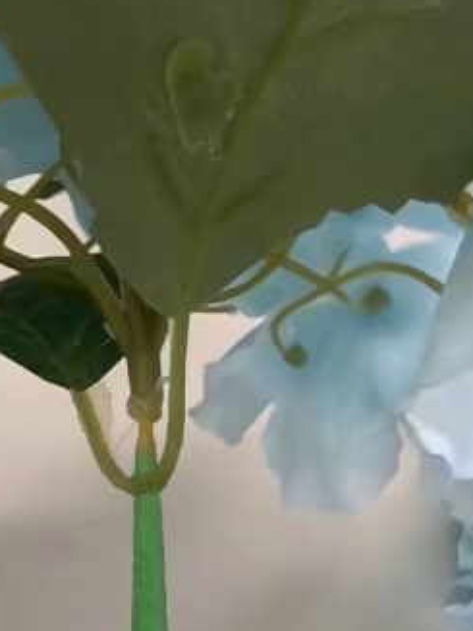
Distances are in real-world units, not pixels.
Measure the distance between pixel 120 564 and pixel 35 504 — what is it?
0.037 m

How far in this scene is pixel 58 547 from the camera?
25.3 cm

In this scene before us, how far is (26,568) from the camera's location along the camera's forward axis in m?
0.246

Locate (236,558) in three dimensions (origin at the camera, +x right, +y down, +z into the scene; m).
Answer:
(0.000, 0.090, 0.272)

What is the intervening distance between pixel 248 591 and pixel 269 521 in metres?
0.029

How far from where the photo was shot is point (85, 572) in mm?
252

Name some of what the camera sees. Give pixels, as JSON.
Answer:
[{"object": "green stem", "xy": [147, 620]}, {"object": "big leaf", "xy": [278, 0]}]

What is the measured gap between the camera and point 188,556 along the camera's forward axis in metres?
0.267

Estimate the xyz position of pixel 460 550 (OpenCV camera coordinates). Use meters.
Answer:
(0.088, 0.093, 0.298)

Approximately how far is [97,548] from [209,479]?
5.2 cm

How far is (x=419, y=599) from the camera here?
0.942 feet

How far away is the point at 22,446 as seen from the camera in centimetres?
26.9

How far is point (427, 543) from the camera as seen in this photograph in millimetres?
301

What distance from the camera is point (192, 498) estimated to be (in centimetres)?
27.9
